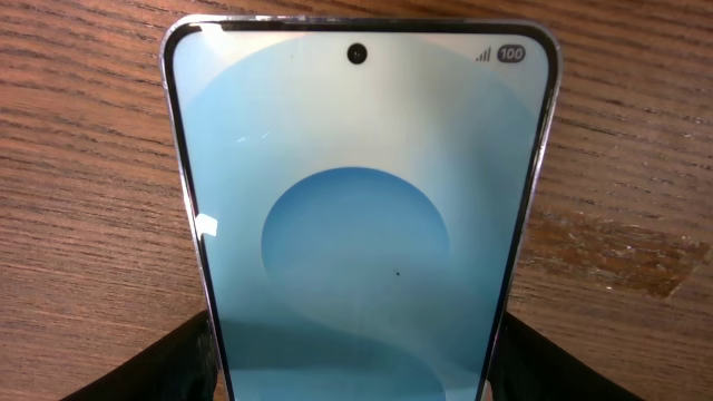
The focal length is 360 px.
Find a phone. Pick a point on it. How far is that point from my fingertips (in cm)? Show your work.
Where the fingertips would meet: at (353, 329), depth ≈ 9.5 cm
Phone: at (362, 124), depth ≈ 6.5 cm
Forward = object depth − fingertip depth = 6.5 − 9.5 = -3.0 cm
Right of the fingertips ≈ 0.2 cm
Down from the fingertips ≈ -4.8 cm
Distance = √(forward² + right² + down²) = √((-3.0)² + 0.2² + (-4.8)²) = 5.7 cm
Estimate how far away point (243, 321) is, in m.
0.081
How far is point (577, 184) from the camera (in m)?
0.081
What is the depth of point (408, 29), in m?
0.060
